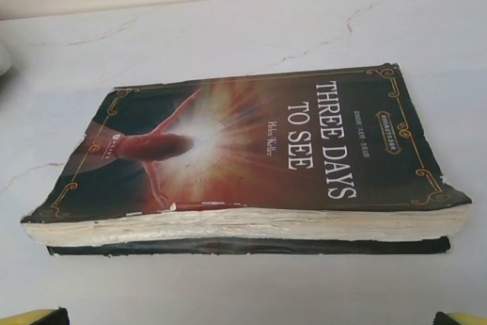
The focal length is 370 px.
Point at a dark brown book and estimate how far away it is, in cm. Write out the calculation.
Pixel: (256, 160)
Opposite edges: (67, 160), (434, 159)
Span in pixels = √((434 - 67)² + (160 - 159)²) = 367 px
Physical span ≈ 20.9 cm
Distance from the camera = focal length · physical span / span in pixels = 370 · 20.9 / 367 = 21.1 cm
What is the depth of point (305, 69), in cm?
28.0
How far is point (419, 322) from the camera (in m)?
0.154
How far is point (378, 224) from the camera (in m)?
0.171
